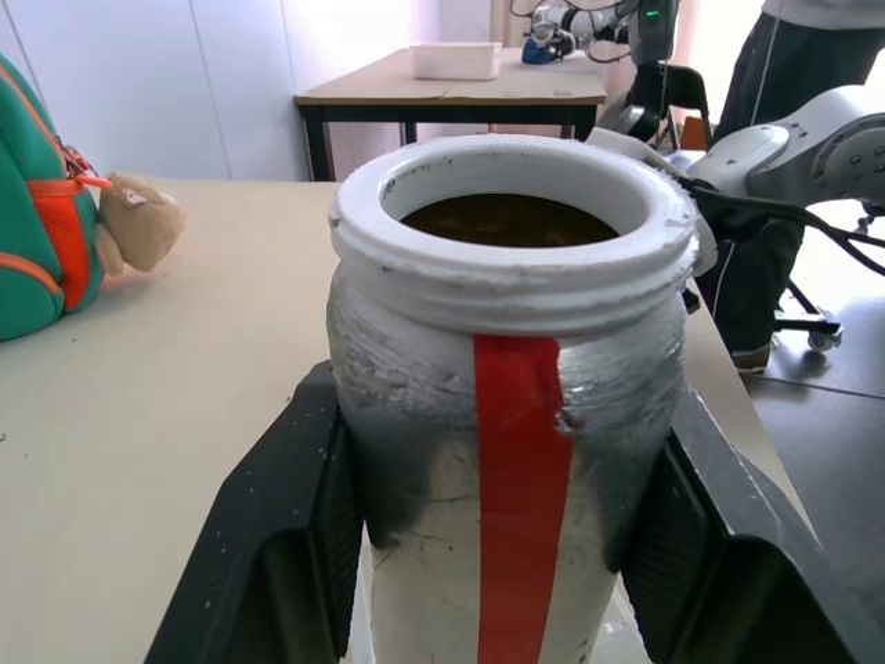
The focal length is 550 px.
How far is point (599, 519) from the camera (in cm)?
6.6
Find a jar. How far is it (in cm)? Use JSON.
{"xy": [508, 379], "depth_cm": 5.6}
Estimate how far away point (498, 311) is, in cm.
5.4
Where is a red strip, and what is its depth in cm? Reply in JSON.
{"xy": [523, 453], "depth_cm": 5.8}
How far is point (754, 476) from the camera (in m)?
0.063
